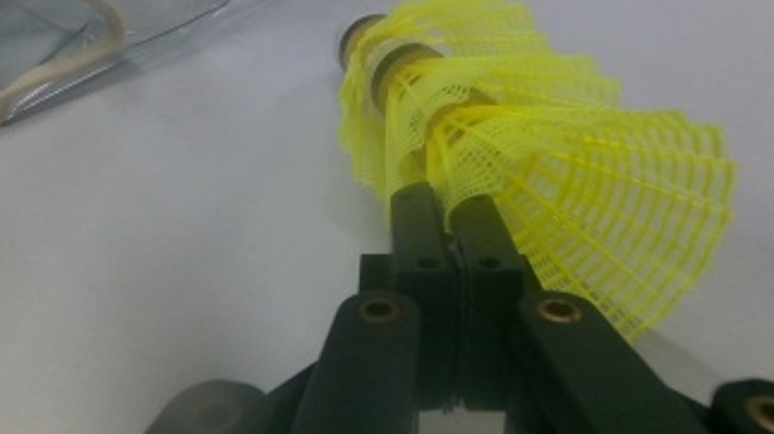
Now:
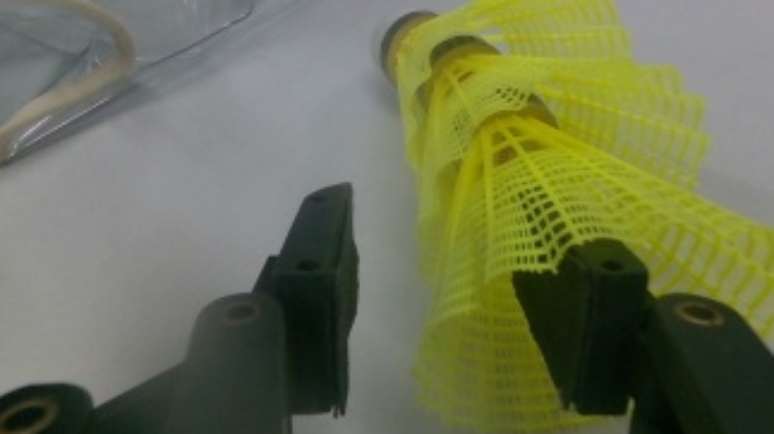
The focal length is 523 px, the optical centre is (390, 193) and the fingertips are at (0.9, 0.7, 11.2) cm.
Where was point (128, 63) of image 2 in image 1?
[118, 41]
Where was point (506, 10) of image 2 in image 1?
[442, 16]
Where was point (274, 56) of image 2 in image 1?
[246, 42]
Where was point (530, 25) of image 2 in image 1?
[465, 29]
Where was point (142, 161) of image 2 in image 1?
[123, 128]
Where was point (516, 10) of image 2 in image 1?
[450, 16]
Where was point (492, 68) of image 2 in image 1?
[438, 70]
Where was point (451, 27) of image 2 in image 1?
[399, 30]
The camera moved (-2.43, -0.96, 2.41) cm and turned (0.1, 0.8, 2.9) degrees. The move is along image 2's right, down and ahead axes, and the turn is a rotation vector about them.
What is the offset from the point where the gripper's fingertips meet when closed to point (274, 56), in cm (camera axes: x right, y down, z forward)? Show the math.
Match in image 1: (246, 42)
Lens distortion: small
Corrected for the turn = (246, 42) rotated by (-0.1, -0.8, -2.9) degrees = (231, 50)
Parallax in x = 231 − 274 = -43 px
Pixels from centre = 231 − 390 = -159 px
Depth = (focal length × move right − pixels from centre × move ahead) / parallax = (523 × (-2.43) − (-159) × 2.41) / (-43) = (-1270.89 − (-383.19)) / (-43) = -887.7 / (-43) = 20.6 cm
Right of the camera = (x − centre x) × depth / focal length = (274 − 390) × 20.6 / 523 = -4.6 cm
Down from the camera = (y − centre y) × depth / focal length = (56 − 193) × 20.6 / 523 = -5.4 cm
Offset = (right, down, depth) − fingertips = (-4.6, -5.4, 20.6) − (0.9, 0.7, 11.2) = (-5.5, -6.1, 9.4) cm
Would closing now pinch that exact spot? no
